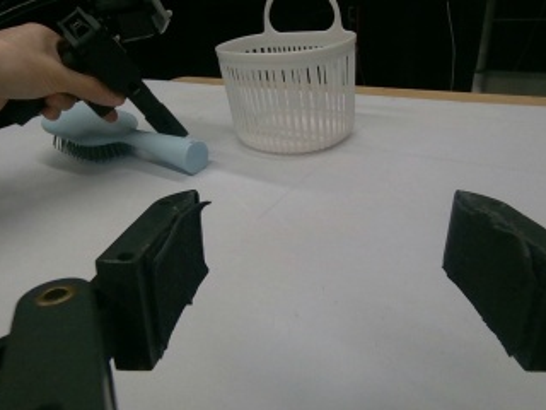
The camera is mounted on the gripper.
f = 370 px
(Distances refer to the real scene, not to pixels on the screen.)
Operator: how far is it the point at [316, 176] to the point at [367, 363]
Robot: About 17.6 centimeters.
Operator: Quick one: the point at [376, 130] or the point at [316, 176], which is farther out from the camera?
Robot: The point at [376, 130].
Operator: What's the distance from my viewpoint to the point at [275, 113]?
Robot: About 32.8 centimeters.
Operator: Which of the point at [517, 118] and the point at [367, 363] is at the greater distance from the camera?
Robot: The point at [517, 118].
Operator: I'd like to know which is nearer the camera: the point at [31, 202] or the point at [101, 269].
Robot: The point at [101, 269].
